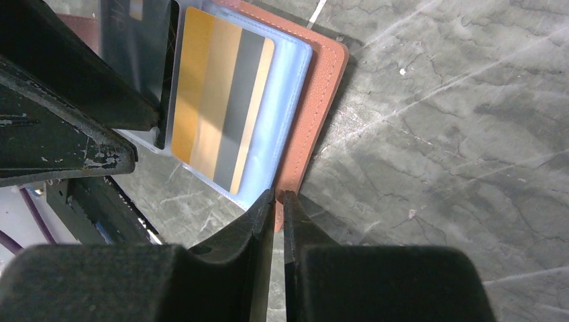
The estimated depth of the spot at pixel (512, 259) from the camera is 10.9 cm.
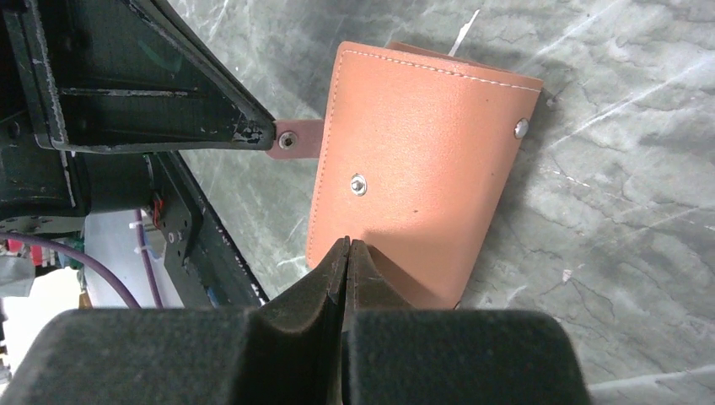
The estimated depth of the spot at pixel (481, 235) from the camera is 12.9 cm.
